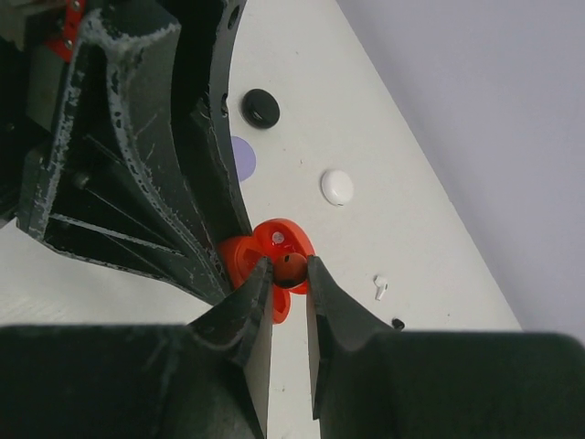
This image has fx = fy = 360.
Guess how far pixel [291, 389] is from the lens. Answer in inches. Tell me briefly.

Close to 14.2 inches.

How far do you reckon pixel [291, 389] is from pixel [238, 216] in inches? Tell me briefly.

Close to 10.6 inches.

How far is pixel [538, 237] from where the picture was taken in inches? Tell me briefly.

Roughly 24.7 inches from the viewpoint.

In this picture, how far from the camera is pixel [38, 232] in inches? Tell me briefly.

That's 4.9 inches.

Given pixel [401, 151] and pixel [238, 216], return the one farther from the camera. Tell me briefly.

It would be pixel [401, 151].

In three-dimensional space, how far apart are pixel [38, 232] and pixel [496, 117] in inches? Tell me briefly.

Roughly 25.2 inches in a straight line.

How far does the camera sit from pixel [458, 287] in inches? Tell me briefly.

The depth is 23.8 inches.

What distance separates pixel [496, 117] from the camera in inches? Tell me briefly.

Estimated at 22.6 inches.

